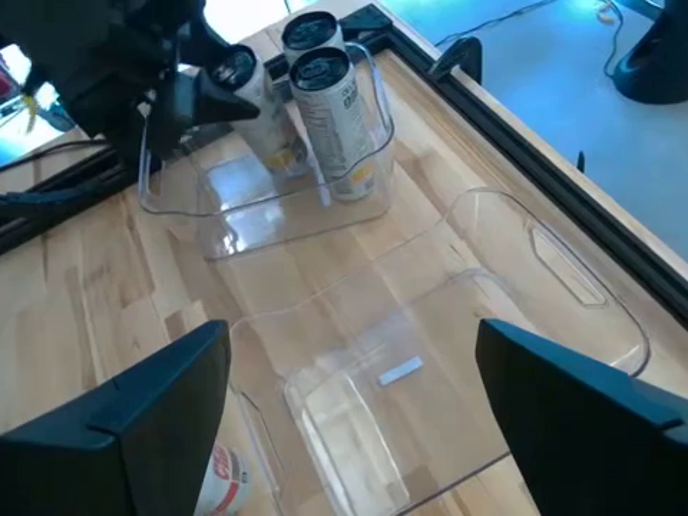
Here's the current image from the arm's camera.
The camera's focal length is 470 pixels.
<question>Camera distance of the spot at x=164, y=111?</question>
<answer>about 33.8 cm</answer>
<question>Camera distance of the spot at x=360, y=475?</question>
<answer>about 37.8 cm</answer>
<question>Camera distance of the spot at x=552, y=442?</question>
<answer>about 8.0 cm</answer>
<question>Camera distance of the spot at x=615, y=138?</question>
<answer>about 153.8 cm</answer>
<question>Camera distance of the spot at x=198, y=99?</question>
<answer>about 35.7 cm</answer>
